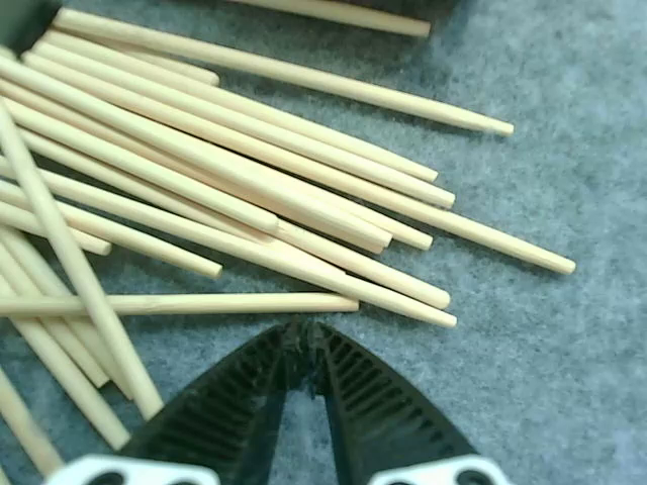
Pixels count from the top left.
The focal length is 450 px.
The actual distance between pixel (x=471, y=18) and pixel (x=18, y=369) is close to 7 inches.
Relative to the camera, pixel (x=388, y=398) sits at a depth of 4 inches.
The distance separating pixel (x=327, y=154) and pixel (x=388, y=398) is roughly 3 inches.
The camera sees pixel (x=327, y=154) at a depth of 5 inches.
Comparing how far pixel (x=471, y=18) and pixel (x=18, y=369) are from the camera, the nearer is pixel (x=18, y=369).
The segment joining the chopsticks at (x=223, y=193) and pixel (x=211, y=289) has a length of 1 inch.
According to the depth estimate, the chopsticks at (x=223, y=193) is 5 inches from the camera.
